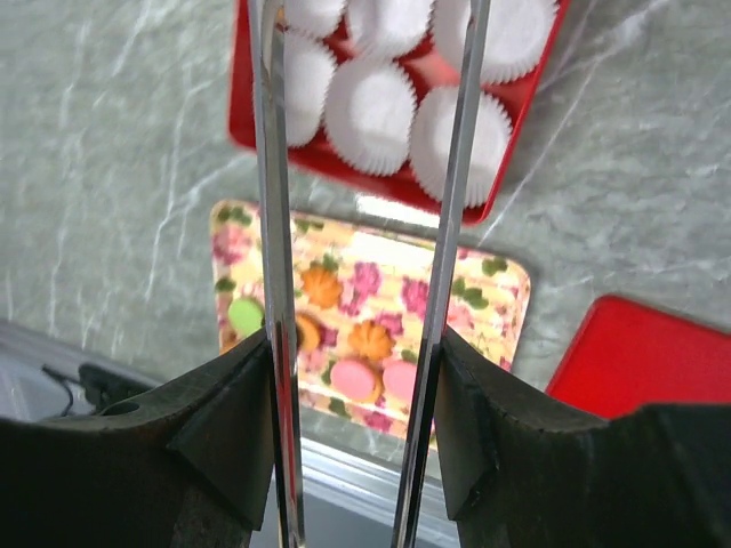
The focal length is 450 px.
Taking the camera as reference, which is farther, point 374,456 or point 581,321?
point 374,456

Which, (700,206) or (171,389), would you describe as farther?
(700,206)

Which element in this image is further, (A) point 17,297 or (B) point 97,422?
(A) point 17,297

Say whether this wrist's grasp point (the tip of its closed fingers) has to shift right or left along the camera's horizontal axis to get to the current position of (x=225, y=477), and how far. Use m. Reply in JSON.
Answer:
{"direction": "left", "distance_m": 0.022}

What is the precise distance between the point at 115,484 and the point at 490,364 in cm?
7.4

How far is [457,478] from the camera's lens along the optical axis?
92mm

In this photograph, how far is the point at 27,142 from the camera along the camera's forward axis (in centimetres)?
49.5

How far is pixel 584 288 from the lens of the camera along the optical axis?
1.135 feet

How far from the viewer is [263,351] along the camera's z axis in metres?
0.112

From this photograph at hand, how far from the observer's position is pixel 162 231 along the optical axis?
0.476 meters

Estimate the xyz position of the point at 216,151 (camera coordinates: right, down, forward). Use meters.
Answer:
(-0.145, -0.111, 0.413)

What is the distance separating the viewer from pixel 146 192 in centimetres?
46.3

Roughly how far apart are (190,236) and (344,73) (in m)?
0.249

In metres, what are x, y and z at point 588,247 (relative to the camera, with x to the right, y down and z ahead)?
(0.160, -0.018, 0.333)

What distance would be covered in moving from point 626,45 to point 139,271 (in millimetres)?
507

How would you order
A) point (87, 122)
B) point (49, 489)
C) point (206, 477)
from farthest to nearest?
point (87, 122)
point (206, 477)
point (49, 489)

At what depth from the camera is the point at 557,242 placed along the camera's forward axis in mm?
339

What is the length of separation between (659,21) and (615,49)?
26mm

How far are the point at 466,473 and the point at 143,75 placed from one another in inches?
17.89

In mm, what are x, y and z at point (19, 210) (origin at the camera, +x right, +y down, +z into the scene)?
(-436, -75, 547)

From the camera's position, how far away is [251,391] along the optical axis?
100 millimetres

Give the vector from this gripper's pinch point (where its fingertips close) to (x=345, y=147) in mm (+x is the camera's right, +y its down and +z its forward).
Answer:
(-16, -113, 196)

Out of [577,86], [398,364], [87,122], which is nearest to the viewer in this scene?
[577,86]

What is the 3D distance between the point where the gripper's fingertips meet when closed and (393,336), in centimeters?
27.3

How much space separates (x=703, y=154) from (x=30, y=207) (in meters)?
0.677

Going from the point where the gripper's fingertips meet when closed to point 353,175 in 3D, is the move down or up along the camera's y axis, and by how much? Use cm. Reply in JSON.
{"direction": "up", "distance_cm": 8.9}

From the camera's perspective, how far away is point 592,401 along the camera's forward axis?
0.379 meters
